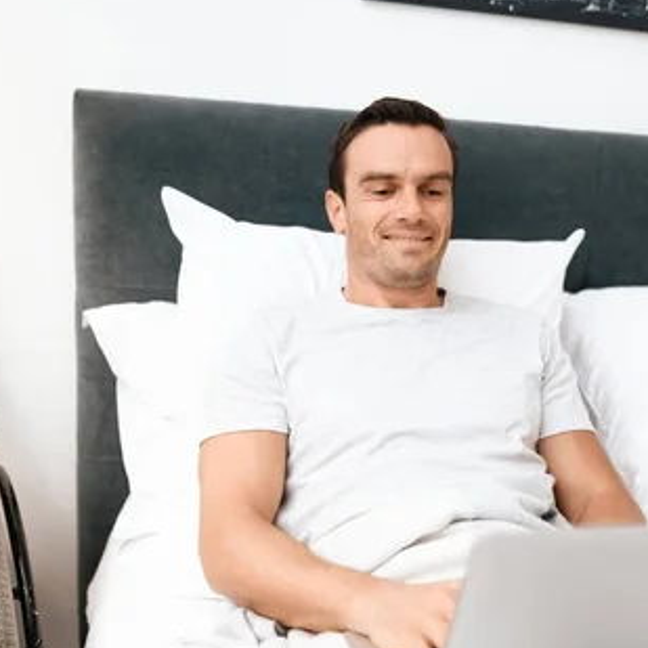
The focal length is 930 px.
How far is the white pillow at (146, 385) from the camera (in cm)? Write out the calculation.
Edge pixels: (125, 303), (162, 490)
Actual size ≈ 29.0 cm
Apparent size = √((162 − 125)² + (490 − 303)²) = 191 px
Distance from the camera = focal length × actual size ÷ apparent size = 930 × 29.0 ÷ 191 = 141.2 cm
